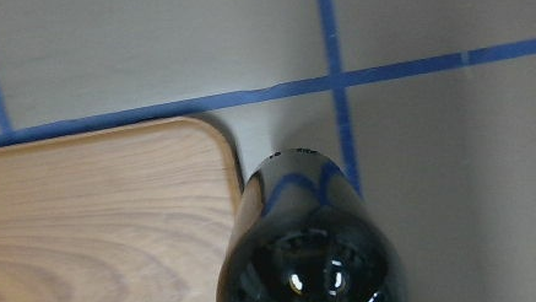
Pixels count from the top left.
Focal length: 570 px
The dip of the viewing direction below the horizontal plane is 78 deg.
